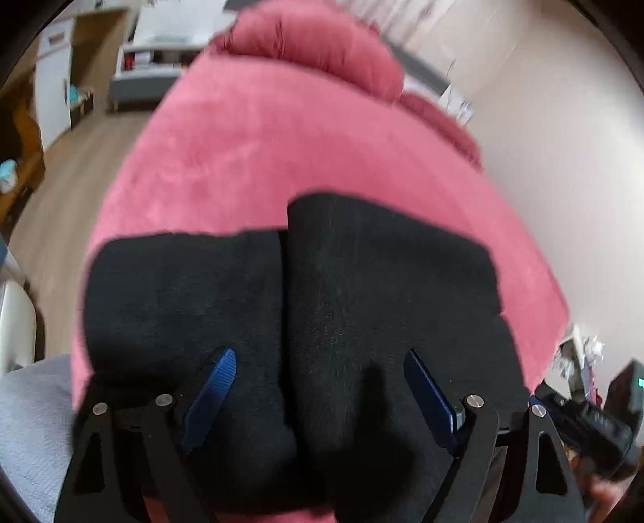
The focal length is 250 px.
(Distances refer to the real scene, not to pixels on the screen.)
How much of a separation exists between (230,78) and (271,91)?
4.56 inches

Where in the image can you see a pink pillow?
[314, 44]

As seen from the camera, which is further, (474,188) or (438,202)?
(474,188)

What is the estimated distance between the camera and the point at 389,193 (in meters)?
0.325

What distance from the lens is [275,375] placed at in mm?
136

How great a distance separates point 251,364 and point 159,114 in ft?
1.232

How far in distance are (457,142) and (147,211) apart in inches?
59.18

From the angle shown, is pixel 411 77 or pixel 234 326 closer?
pixel 234 326

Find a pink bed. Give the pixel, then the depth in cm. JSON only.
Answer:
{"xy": [257, 152], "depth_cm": 25.9}

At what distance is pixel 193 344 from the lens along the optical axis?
4.82 inches

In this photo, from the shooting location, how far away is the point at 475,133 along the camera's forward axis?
68.60 inches

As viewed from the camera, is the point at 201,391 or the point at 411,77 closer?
the point at 201,391

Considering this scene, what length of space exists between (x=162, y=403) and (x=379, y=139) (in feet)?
1.813

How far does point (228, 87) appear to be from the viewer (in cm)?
35.6

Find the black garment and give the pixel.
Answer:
(306, 314)

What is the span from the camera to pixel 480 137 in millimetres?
1708

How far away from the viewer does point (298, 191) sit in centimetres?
24.5

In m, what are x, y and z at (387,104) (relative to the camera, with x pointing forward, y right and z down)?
(0.895, 0.313, -0.805)

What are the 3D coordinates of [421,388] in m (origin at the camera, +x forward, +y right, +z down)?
(0.092, 0.043, 0.046)

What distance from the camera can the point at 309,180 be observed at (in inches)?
10.35
